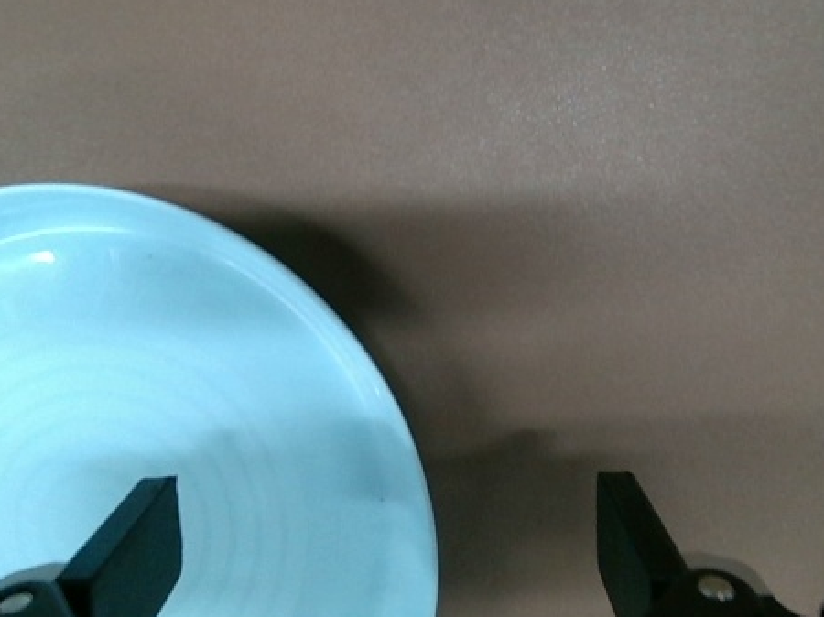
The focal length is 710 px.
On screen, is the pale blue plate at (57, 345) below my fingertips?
No.
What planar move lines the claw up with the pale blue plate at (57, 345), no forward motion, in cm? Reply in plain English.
About 8.9 cm left and 2.6 cm up.
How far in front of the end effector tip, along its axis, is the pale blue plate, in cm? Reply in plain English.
2.7 cm in the pointing direction.
